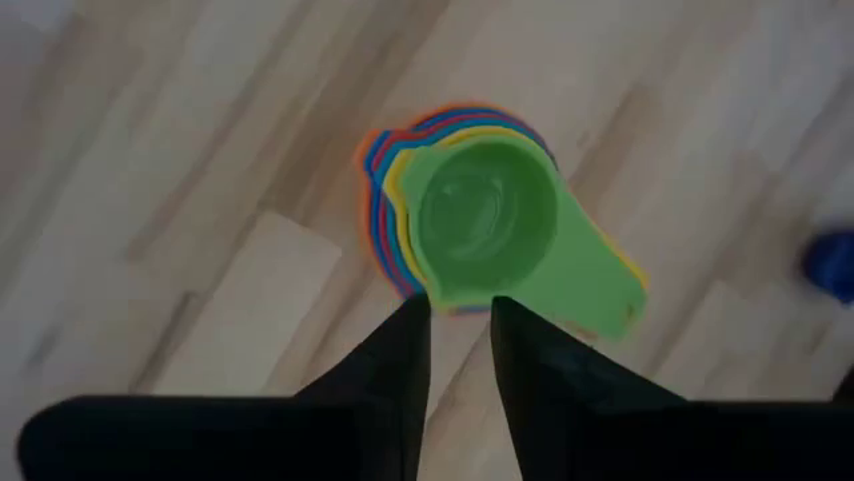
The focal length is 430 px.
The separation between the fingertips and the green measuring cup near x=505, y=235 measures 2.9 inches.
